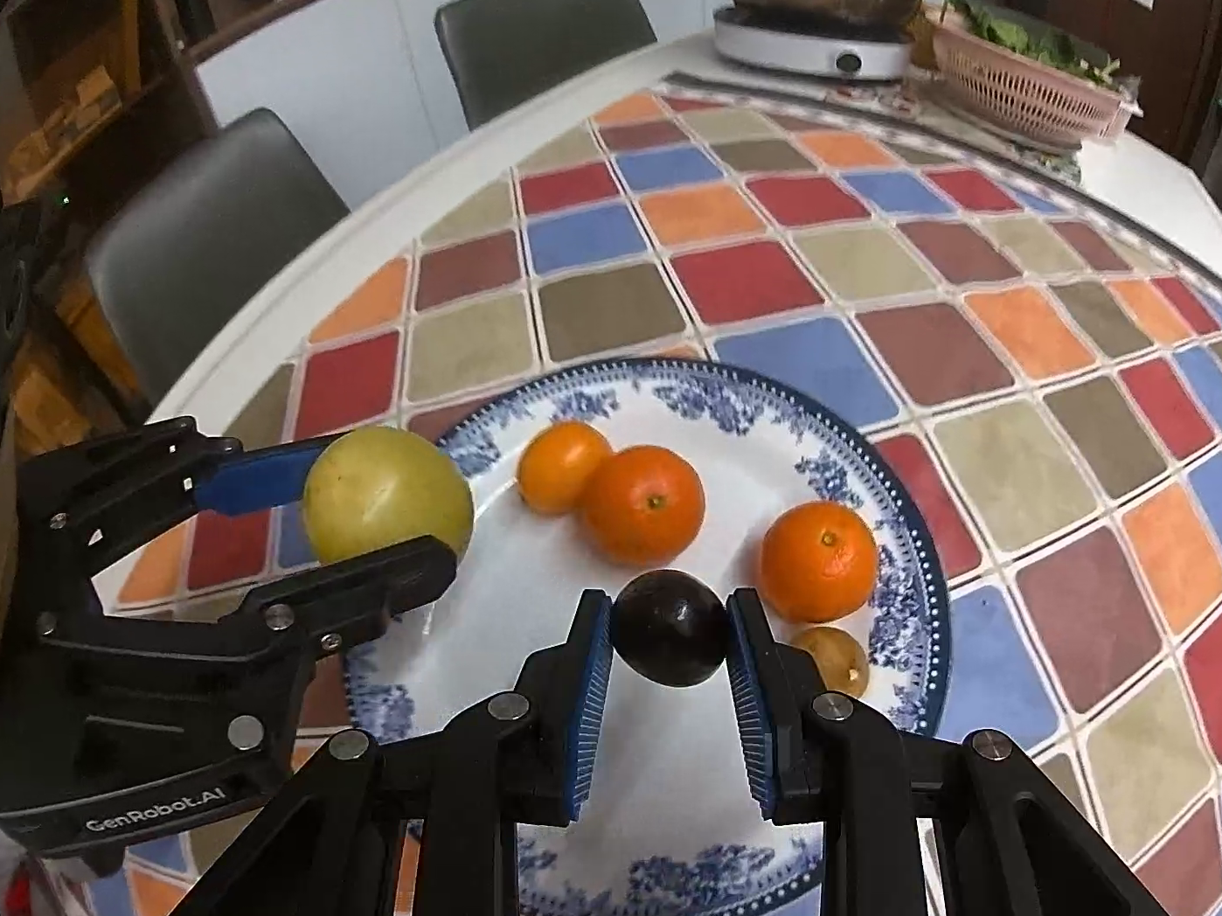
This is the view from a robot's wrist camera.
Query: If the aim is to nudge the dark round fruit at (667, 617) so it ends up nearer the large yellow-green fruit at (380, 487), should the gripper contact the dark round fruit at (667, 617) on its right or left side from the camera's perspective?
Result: Right
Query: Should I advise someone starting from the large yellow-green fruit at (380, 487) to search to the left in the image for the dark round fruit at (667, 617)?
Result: No
